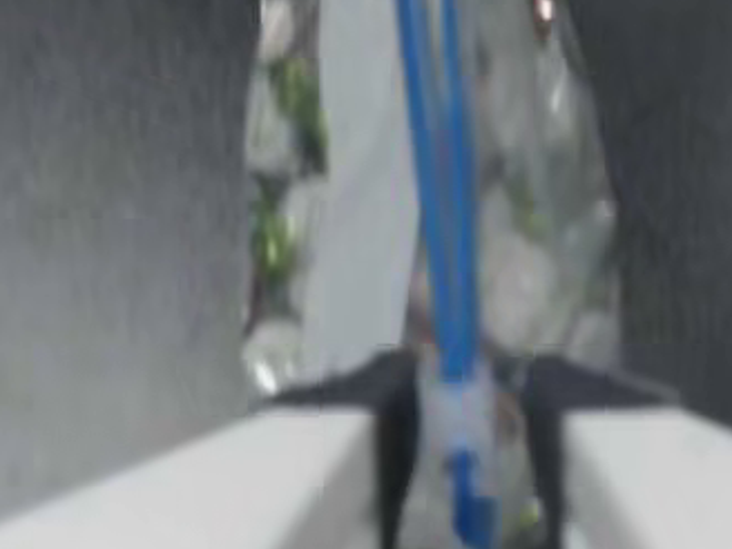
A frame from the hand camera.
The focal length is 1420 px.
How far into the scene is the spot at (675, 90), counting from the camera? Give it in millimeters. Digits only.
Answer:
361
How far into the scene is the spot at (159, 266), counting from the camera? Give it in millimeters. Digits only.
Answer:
338
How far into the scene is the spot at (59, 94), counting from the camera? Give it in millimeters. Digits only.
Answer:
355
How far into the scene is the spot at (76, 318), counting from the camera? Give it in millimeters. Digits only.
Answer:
332
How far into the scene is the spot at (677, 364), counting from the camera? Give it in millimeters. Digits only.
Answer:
332
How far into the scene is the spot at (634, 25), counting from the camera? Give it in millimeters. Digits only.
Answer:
368
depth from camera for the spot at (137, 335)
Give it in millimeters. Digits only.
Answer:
331
